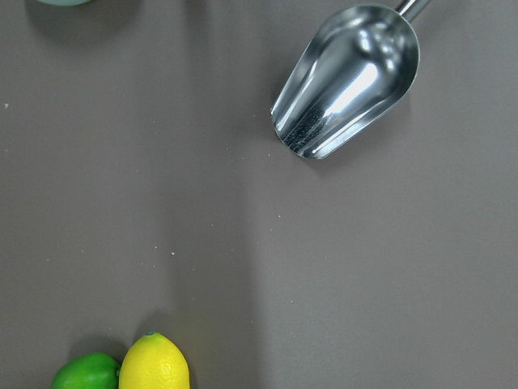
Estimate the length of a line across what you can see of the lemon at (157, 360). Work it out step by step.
Physical size ≈ 5.6 cm
Endpoints: (124, 360), (184, 360)
Size in the image = 184 − 124 = 60 px
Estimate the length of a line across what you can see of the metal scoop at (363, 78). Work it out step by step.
Physical size ≈ 9.5 cm
Endpoints: (310, 41), (397, 101)
Size in the image = √((397 − 310)² + (101 − 41)²) = 106 px
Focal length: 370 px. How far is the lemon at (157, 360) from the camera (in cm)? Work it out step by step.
Depth = focal length × physical size ÷ size in the image = 370 × 5.6 ÷ 60 = 34.5 cm
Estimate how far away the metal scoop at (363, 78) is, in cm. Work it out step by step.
Depth = focal length × physical size ÷ size in the image = 370 × 9.5 ÷ 106 = 33.2 cm
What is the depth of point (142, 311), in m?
0.397
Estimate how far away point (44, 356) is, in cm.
41.0
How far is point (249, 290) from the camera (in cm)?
38.4
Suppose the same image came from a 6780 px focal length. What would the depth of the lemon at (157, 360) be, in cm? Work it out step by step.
Depth = focal length × physical size ÷ size in the image = 6780 × 5.6 ÷ 60 = 632.8 cm
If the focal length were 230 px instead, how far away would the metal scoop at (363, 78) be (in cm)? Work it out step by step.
Depth = focal length × physical size ÷ size in the image = 230 × 9.5 ÷ 106 = 20.6 cm
